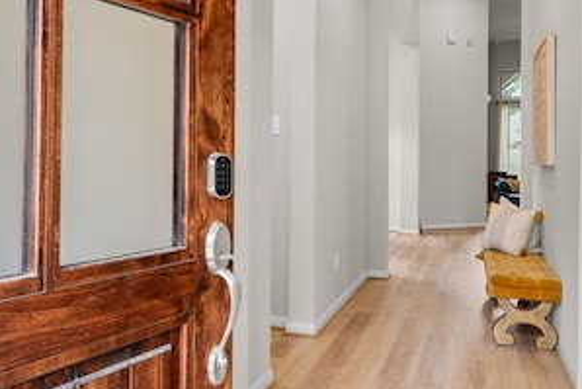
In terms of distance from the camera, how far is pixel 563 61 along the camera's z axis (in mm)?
3139

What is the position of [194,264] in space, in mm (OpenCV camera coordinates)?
(-166, 120, 1016)

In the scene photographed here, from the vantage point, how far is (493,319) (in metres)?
3.97

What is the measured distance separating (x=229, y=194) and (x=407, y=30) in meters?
6.79

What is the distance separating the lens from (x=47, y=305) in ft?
2.45

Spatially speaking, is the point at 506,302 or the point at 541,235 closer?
the point at 506,302

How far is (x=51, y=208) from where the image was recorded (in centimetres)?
76

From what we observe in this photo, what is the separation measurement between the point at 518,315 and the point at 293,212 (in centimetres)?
142

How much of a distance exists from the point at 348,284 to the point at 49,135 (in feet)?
12.7

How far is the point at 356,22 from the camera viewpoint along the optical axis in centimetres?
456

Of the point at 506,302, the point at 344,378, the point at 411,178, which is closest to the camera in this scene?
the point at 344,378

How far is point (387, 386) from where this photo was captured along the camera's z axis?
2858mm

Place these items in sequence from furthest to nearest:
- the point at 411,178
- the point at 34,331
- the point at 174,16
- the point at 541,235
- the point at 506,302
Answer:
the point at 411,178
the point at 541,235
the point at 506,302
the point at 174,16
the point at 34,331

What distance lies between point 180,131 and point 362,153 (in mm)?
3868

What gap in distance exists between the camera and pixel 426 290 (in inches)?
190

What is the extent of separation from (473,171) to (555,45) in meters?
5.85

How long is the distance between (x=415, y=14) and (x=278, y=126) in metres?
4.66

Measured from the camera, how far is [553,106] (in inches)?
133

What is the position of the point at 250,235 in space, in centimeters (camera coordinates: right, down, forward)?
(-16, 16, 240)

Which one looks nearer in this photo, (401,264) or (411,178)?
(401,264)

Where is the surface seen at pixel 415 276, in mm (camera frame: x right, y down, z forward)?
(1113, 734, 5382)

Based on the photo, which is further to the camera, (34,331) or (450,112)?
(450,112)

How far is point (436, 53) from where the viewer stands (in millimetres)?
8522
